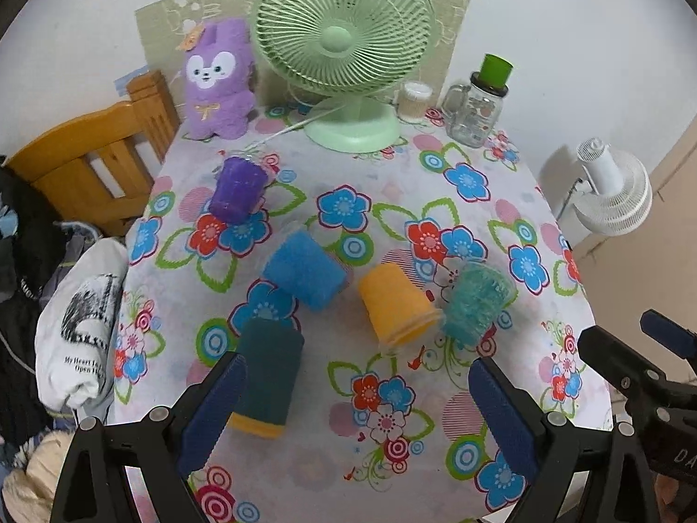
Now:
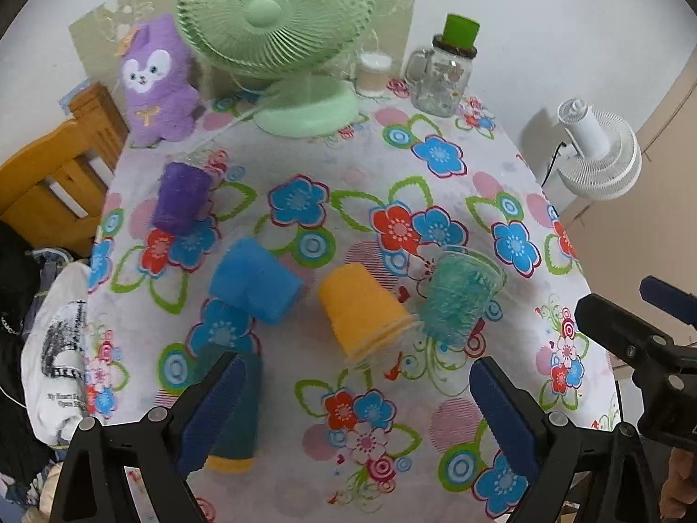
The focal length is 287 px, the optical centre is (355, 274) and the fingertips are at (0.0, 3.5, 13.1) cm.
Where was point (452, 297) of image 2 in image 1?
[472, 299]
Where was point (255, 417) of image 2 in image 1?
[290, 389]
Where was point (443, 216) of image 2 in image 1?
[467, 234]
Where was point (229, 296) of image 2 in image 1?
[279, 280]
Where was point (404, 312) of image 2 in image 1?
[433, 307]
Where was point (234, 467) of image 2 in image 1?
[265, 431]
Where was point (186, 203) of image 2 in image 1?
[243, 195]
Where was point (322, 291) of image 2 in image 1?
[360, 287]
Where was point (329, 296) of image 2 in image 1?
[370, 289]
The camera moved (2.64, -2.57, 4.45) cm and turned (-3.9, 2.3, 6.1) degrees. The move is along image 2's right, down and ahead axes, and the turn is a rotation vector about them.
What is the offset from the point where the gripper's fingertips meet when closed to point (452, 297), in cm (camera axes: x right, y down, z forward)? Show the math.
Same point in image 1: (472, 299)
Lens distortion: small
With the camera's turn undone = (472, 299) rotated by (3.9, -2.3, -6.1) degrees = (459, 267)
Disparity in y = 267 - 297 = -30 px
Pixels from centre = 267 - 274 = -7 px
Depth = (focal length * move down - pixels from centre * move ahead) / disparity = (287 * (-2.57) - (-7) * 4.45) / (-30) = (-737.59 - (-31.15)) / (-30) = -706.44 / (-30) = 23.5 cm
Right of the camera ≈ 8.3 cm
Down from the camera ≈ 2.0 cm
Offset = (right, down, depth) - fingertips = (8.3, 2.0, 23.5) - (0.0, 3.5, 13.1) = (8.3, -1.5, 10.4) cm
Between the fingers? no
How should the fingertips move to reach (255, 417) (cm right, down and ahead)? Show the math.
Same point in image 1: (290, 389)
Lens distortion: too large to triangulate
Depth by eye ≈ 22.2 cm
Right of the camera ≈ -9.0 cm
Down from the camera ≈ 12.7 cm
Offset = (right, down, depth) - fingertips = (-9.0, 12.7, 22.2) - (0.0, 3.5, 13.1) = (-9.0, 9.2, 9.1) cm
Between the fingers? no
